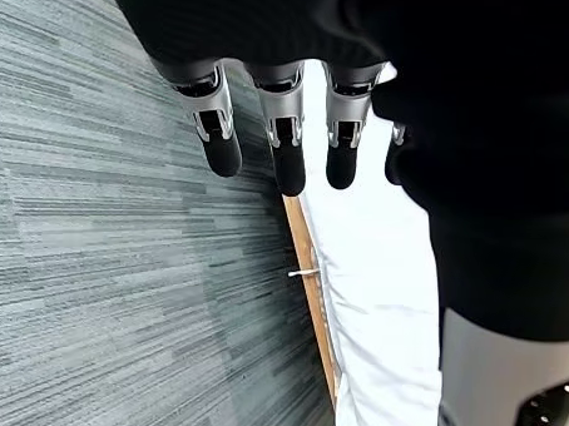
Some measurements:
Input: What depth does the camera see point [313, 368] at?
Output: 130.4 cm.
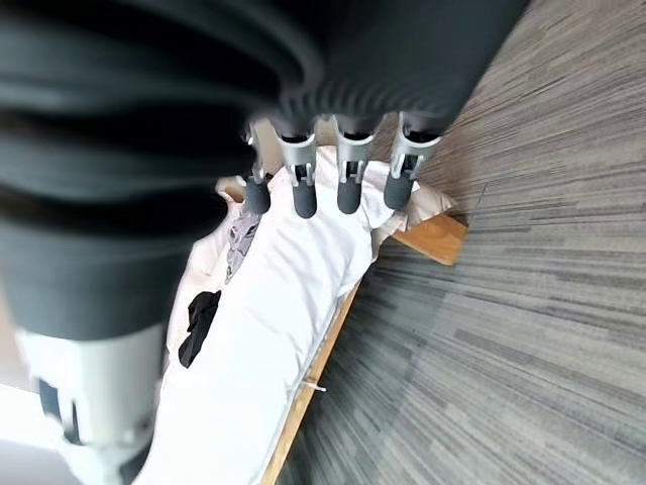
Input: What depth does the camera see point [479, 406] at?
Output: 71.6 cm.
